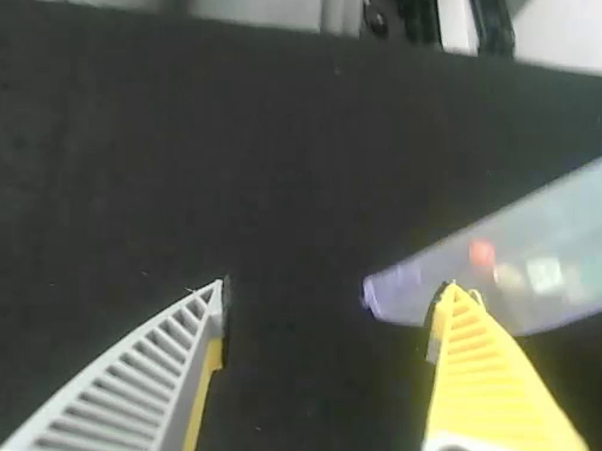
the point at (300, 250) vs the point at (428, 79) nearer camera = point at (300, 250)
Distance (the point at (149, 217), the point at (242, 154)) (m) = 0.088
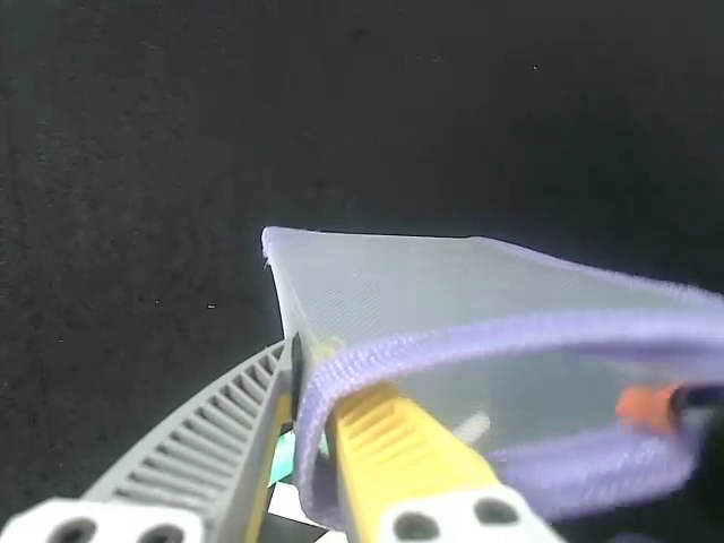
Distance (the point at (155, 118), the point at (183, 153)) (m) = 0.030
